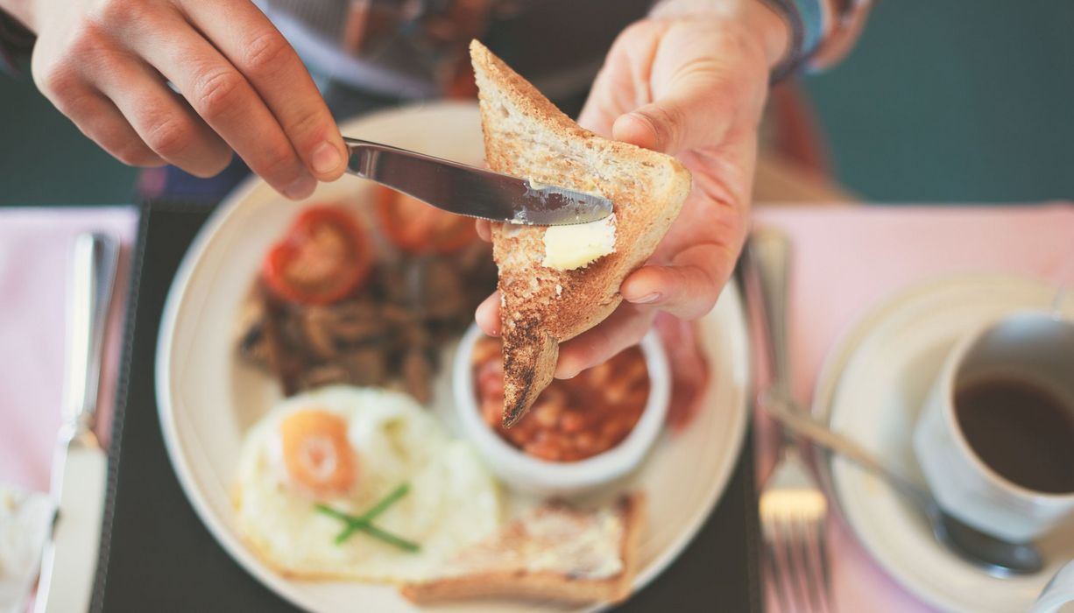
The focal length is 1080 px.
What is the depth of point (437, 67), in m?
0.594
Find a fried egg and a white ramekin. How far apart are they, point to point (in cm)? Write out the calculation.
Fried egg: pixel (355, 482), depth ≈ 49.9 cm
White ramekin: pixel (561, 471), depth ≈ 47.7 cm
Difference in the image plane ≈ 9.6 cm
Depth difference = 49.9 - 47.7 = 2.2 cm
Total distance = sqrt(difference in the image plane^2 + depth difference^2) = sqrt(9.6^2 + 2.2^2) = 9.8 cm
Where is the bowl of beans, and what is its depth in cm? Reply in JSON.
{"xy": [565, 417], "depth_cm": 48.4}
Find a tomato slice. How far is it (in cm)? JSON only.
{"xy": [319, 257], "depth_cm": 53.1}
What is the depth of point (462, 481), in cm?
50.5
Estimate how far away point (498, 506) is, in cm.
50.5
